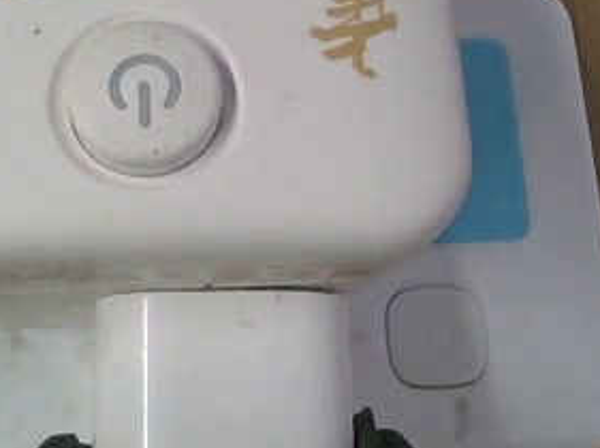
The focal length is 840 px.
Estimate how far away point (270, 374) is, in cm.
8.0
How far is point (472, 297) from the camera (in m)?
0.127
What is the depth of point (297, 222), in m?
0.068
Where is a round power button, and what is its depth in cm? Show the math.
Position in the image: (141, 84)
Opposite edges: (65, 99), (220, 99)
Apparent size = 220 - 65 = 155 px
Real size: about 1.2 cm
Depth = focal length * real size / apparent size = 840 * 1.2 / 155 = 6.5 cm
